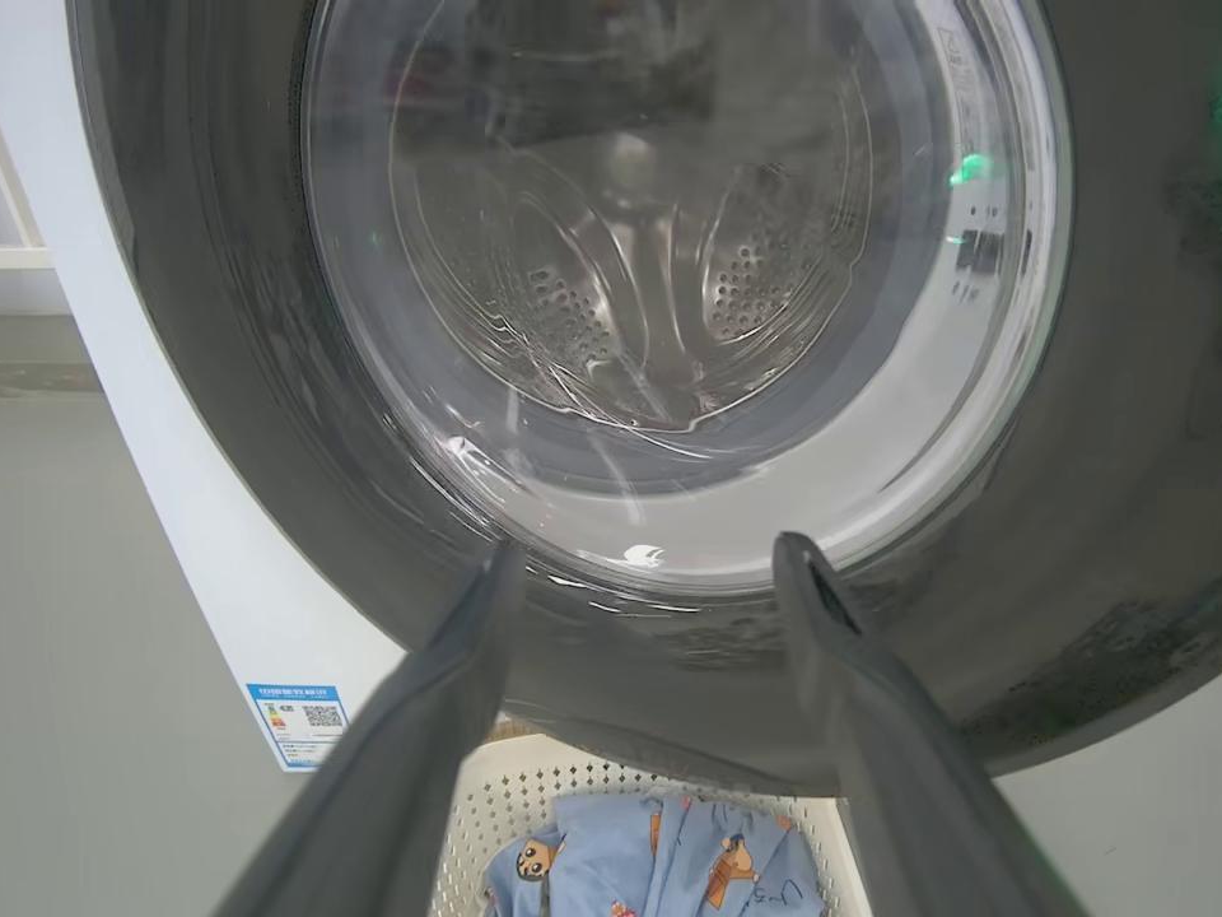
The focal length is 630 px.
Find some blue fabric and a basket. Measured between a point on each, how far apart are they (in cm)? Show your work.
Blue fabric: at (727, 867), depth: about 39.1 cm
Basket: at (518, 772), depth: about 44.6 cm
Difference in the image plane: about 14.7 cm
Depth difference = 44.6 - 39.1 = 5.5 cm
Total distance = sqrt(difference in the image plane^2 + depth difference^2) = sqrt(14.7^2 + 5.5^2) = 15.7 cm
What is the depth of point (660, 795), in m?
0.45
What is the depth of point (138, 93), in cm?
23.2
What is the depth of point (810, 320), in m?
0.37
